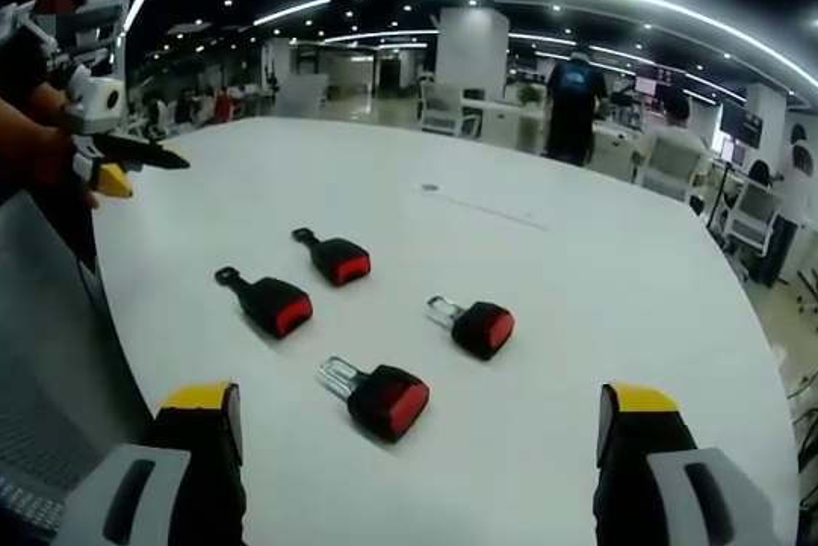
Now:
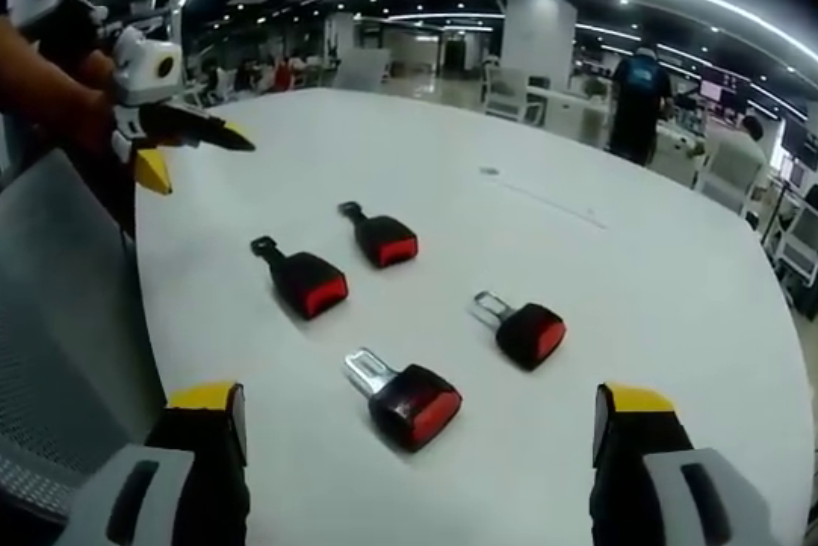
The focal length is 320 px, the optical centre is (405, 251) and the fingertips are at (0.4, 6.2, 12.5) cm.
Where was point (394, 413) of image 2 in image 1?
[371, 408]
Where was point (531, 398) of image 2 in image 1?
[491, 385]
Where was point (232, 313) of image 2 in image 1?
[207, 339]
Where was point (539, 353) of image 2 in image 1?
[492, 344]
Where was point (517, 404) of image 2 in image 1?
[479, 392]
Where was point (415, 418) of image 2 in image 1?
[390, 410]
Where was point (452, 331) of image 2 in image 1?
[411, 334]
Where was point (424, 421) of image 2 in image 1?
[399, 412]
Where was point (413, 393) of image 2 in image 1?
[386, 389]
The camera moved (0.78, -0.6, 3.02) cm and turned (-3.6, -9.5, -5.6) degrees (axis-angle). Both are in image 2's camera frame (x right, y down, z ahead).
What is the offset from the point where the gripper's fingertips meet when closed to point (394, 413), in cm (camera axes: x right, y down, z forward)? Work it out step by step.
Same point in image 1: (371, 408)
Lens distortion: small
Without the rotation = (371, 408) rotated by (3.6, 9.5, 5.6) degrees = (411, 381)
Shift in y = 381 - 413 = -32 px
Pixels from centre = 381 - 251 = 130 px
Depth = (focal length · move down - pixels from centre · move ahead) / shift = (320 · (-0.6) - 130 · 3.02) / (-32) = (-192 - 392.6) / (-32) = -584.6 / (-32) = 18.3 cm
Right of the camera ≈ -0.7 cm
Down from the camera ≈ 10.2 cm
From the fingertips = (right, down, depth) - fingertips = (-0.7, 10.2, 18.3) - (0.4, 6.2, 12.5) = (-1.1, 4.0, 5.8) cm
If I closed now, would that point be between the fingertips? no
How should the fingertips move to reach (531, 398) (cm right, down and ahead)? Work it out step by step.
Same point in image 1: (491, 385)
Lens distortion: too large to triangulate
Estimated depth ≈ 21.6 cm
Right of the camera ≈ 9.8 cm
Down from the camera ≈ 11.4 cm
From the fingertips = (right, down, depth) - fingertips = (9.8, 11.4, 21.6) - (0.4, 6.2, 12.5) = (9.4, 5.2, 9.1) cm
If I closed now, would that point be between the fingertips? no
